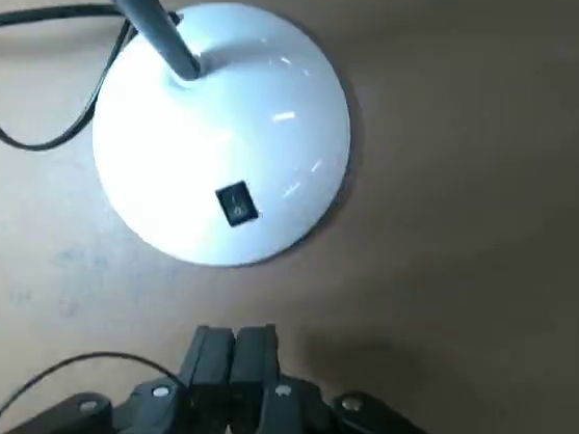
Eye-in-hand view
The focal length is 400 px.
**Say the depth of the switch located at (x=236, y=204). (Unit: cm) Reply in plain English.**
The z-distance from the camera to the switch located at (x=236, y=204) is 19.9 centimetres.

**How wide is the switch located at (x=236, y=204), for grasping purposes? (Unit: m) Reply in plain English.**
The physical width of the switch located at (x=236, y=204) comes out to 0.015 metres.

